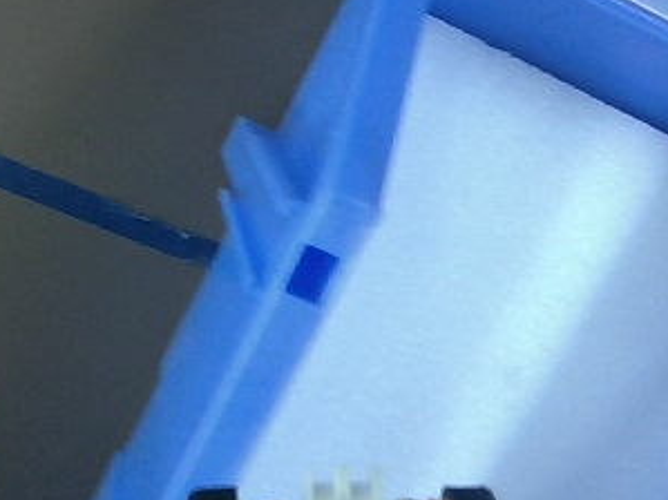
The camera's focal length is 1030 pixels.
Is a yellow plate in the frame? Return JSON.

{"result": false}

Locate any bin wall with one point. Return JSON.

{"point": [325, 280]}

